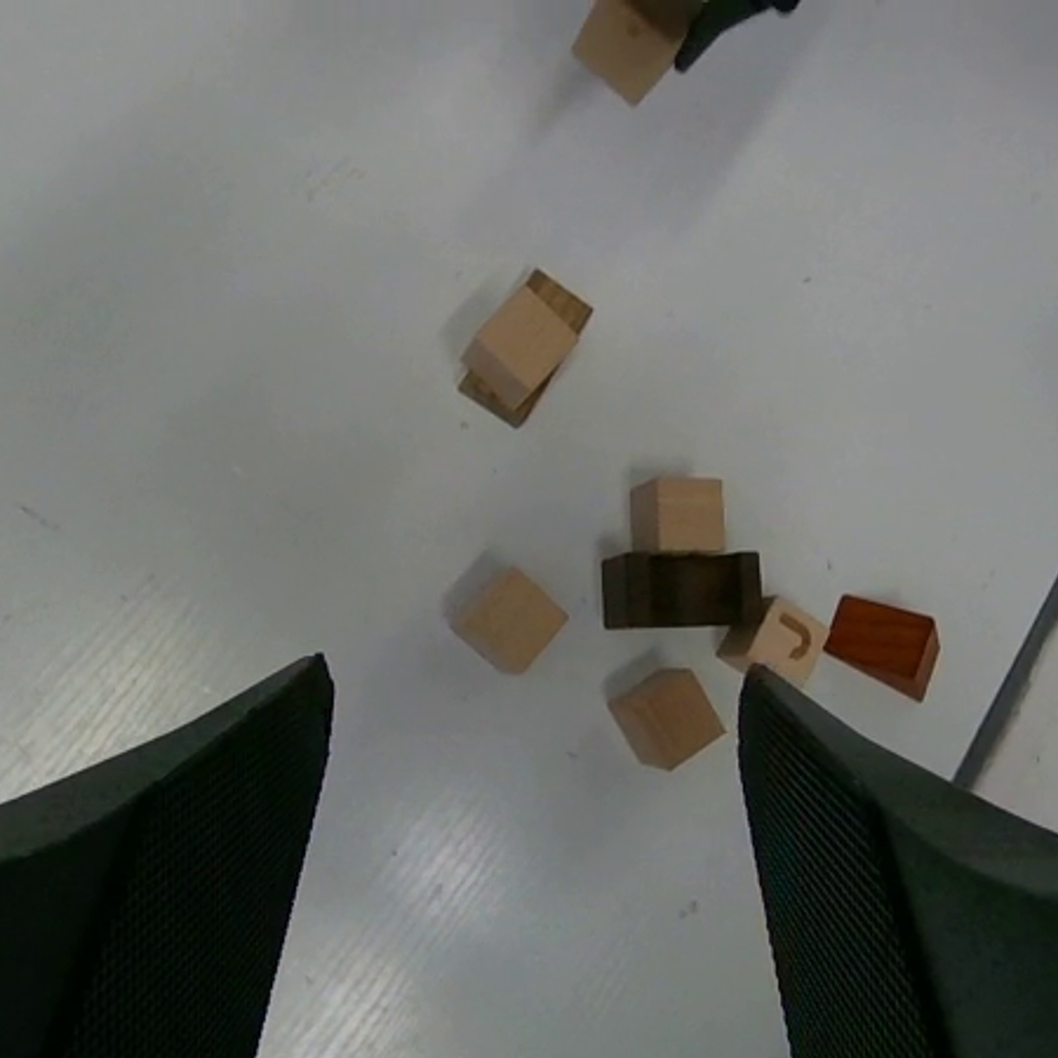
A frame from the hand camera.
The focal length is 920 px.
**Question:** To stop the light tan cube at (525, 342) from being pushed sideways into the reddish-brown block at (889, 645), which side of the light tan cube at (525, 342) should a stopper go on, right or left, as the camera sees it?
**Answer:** Right

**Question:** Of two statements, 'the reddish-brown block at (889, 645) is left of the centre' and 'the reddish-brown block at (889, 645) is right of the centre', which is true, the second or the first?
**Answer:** The second

